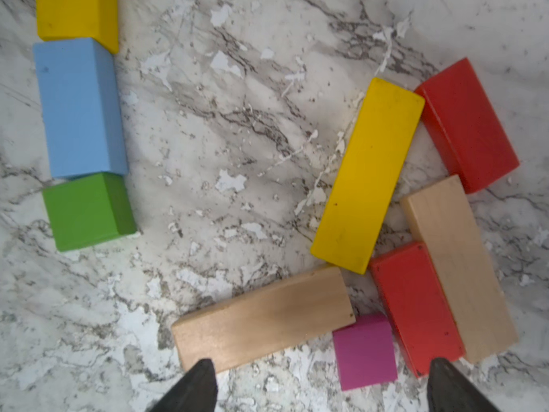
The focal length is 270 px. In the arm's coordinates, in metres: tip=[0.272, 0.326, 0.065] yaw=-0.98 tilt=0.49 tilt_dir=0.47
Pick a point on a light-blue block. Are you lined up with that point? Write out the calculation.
Light-blue block: at (75, 64)
Going straight down, the gripper lands at: (310, 331)
Error right in the picture ≈ -0.114 m
Error up in the picture ≈ 0.122 m
Picture right, in the arm's axes = (cos(yaw), sin(yaw)) = (cos(-0.98), sin(-0.98)) = (0.557, -0.830)
Picture up, in the arm's axes = (-sin(yaw), cos(yaw)) = (0.830, 0.557)
Move = error right * picture right + error up * picture up = -0.114 * (0.557, -0.830) + 0.122 * (0.830, 0.557) = (0.038, 0.163) m
Goal = tip + move = (0.272, 0.326) + (0.038, 0.163) = (0.310, 0.489) m
Distance to move = sqrt(0.038^2 + 0.163^2) = 0.167 m
Lined up (within 0.02 m)? 0.167 >= 0.02, so no
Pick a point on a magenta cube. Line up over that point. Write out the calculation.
Magenta cube: at (365, 339)
Going straight down, the gripper lands at: (310, 331)
Error right in the picture ≈ 0.027 m
Error up in the picture ≈ -0.004 m
Picture right, in the arm's axes = (cos(yaw), sin(yaw)) = (cos(-0.98), sin(-0.98)) = (0.557, -0.830)
Picture up, in the arm's axes = (-sin(yaw), cos(yaw)) = (0.830, 0.557)
Move = error right * picture right + error up * picture up = 0.027 * (0.557, -0.830) + (-0.004) * (0.830, 0.557) = (0.012, -0.025) m
Goal = tip + move = (0.272, 0.326) + (0.012, -0.025) = (0.284, 0.301) m
Distance to move = sqrt(0.012^2 + (-0.025)^2) = 0.028 m
Lined up before moving (within 0.02 m)? 0.028 >= 0.02, so no
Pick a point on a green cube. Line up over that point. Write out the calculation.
Green cube: at (89, 205)
Going straight down, the gripper lands at: (310, 331)
Error right in the picture ≈ -0.108 m
Error up in the picture ≈ 0.059 m
Picture right, in the arm's axes = (cos(yaw), sin(yaw)) = (cos(-0.98), sin(-0.98)) = (0.557, -0.830)
Picture up, in the arm's axes = (-sin(yaw), cos(yaw)) = (0.830, 0.557)
Move = error right * picture right + error up * picture up = -0.108 * (0.557, -0.830) + 0.059 * (0.830, 0.557) = (-0.011, 0.123) m
Goal = tip + move = (0.272, 0.326) + (-0.011, 0.123) = (0.261, 0.449) m
Distance to move = sqrt((-0.011)^2 + 0.123^2) = 0.123 m
Lined up before moving (within 0.02 m)? 0.123 >= 0.02, so no
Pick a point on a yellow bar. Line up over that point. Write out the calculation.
Yellow bar: at (391, 109)
Going straight down, the gripper lands at: (310, 331)
Error right in the picture ≈ 0.041 m
Error up in the picture ≈ 0.105 m
Picture right, in the arm's axes = (cos(yaw), sin(yaw)) = (cos(-0.98), sin(-0.98)) = (0.557, -0.830)
Picture up, in the arm's axes = (-sin(yaw), cos(yaw)) = (0.830, 0.557)
Move = error right * picture right + error up * picture up = 0.041 * (0.557, -0.830) + 0.105 * (0.830, 0.557) = (0.110, 0.024) m
Goal = tip + move = (0.272, 0.326) + (0.110, 0.024) = (0.382, 0.350) m
Distance to move = sqrt(0.110^2 + 0.024^2) = 0.113 m
Lined up before moving (within 0.02 m)? 0.113 >= 0.02, so no
